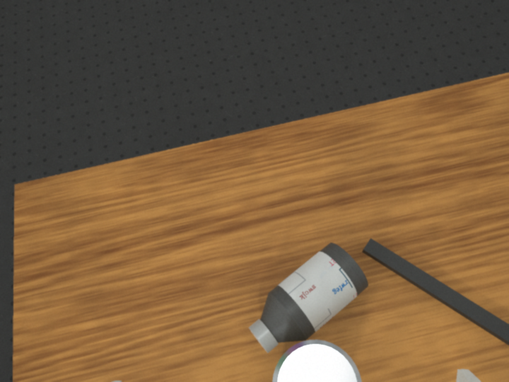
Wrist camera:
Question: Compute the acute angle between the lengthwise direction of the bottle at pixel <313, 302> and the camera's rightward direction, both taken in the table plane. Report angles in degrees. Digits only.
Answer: 38

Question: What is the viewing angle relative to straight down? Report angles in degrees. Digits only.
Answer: 26

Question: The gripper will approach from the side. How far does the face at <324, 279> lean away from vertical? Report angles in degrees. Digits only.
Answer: 89

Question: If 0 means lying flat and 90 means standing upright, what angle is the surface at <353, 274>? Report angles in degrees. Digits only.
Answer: 28

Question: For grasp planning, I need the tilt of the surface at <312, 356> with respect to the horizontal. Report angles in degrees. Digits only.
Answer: 0

